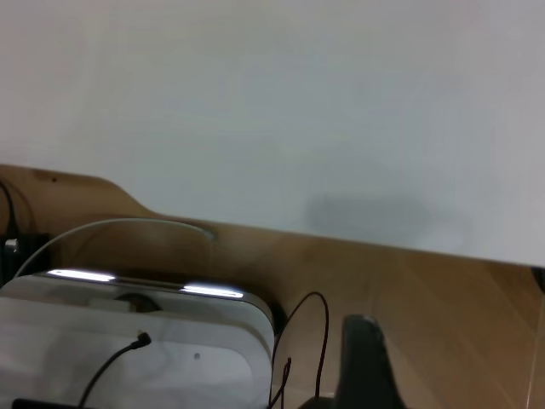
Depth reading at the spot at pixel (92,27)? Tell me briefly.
Close to 18 inches.
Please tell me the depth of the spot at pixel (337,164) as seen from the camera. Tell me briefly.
Estimated at 18 inches.
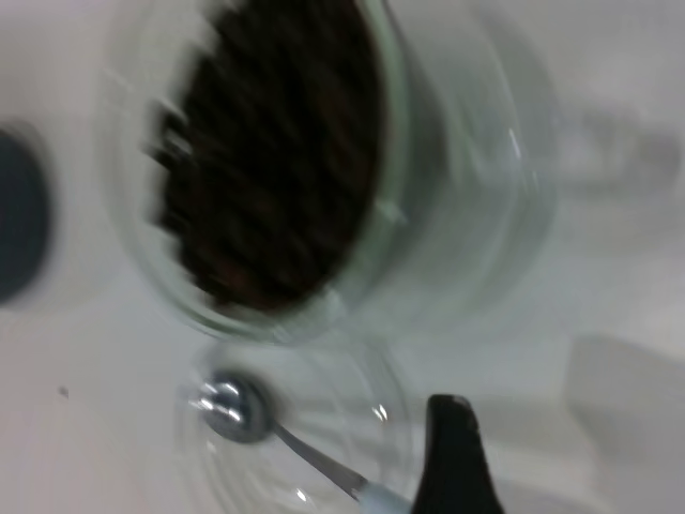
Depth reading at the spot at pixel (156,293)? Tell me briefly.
Close to 11 inches.
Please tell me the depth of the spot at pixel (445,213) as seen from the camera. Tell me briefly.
Estimated at 8 inches.
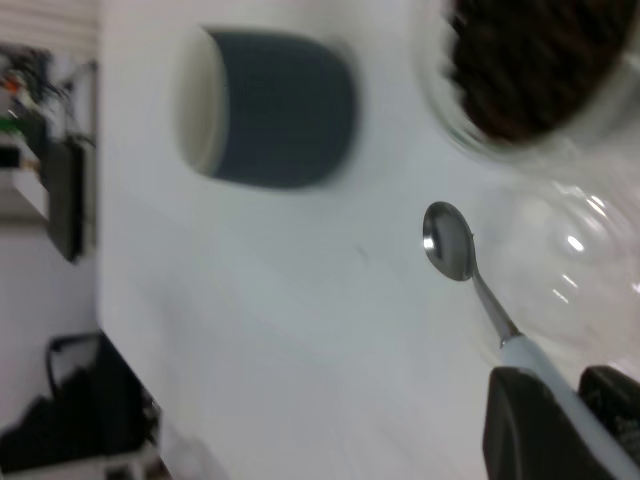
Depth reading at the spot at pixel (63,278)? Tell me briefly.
Close to 119 inches.
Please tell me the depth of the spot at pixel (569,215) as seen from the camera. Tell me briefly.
Estimated at 10 inches.
